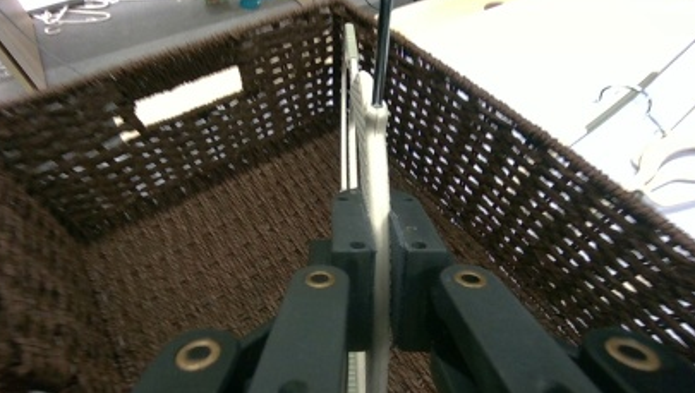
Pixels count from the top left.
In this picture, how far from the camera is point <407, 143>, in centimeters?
Approx. 30.4 centimeters.
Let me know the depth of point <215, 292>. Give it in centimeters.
Approx. 26.1 centimeters.
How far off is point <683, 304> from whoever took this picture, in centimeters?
Approx. 17.2 centimeters.
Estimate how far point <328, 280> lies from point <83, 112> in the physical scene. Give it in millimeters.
Approx. 238 millimeters.
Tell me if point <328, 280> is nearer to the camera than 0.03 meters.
No.
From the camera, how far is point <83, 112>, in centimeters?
Approx. 23.1 centimeters.
